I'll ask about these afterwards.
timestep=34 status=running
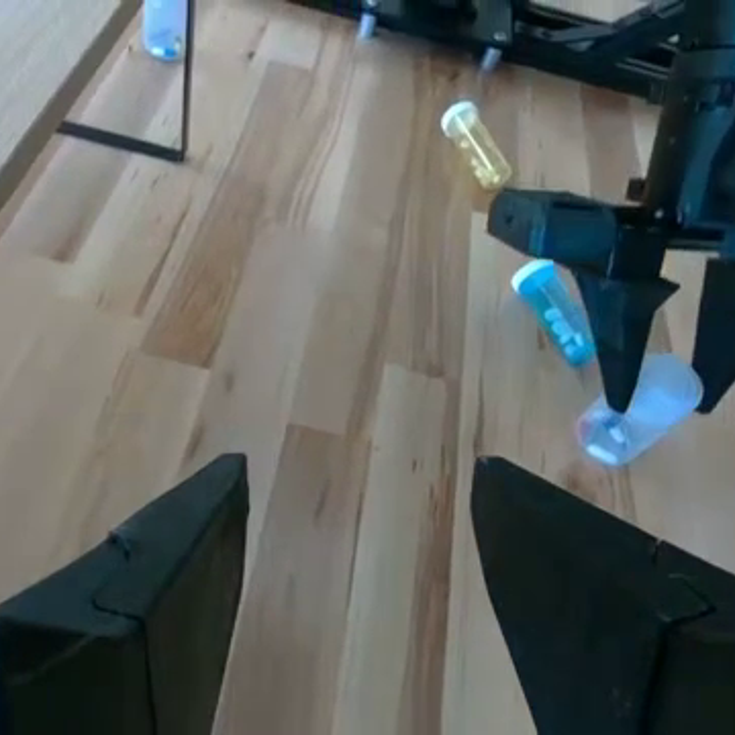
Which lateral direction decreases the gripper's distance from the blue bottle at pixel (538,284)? Right.
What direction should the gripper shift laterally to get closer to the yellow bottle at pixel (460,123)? Right.
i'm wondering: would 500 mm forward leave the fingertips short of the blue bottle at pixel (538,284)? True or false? False.
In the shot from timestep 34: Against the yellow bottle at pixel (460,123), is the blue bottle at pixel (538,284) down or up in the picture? Down.
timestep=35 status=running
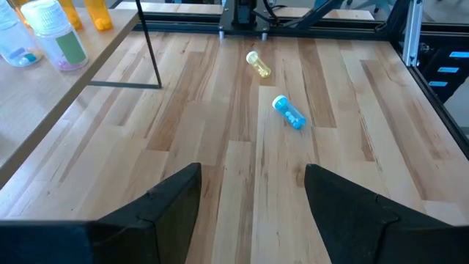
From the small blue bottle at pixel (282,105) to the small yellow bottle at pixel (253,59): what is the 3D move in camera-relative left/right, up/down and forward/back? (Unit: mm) Left 44 mm / up 110 mm / forward 93 mm.
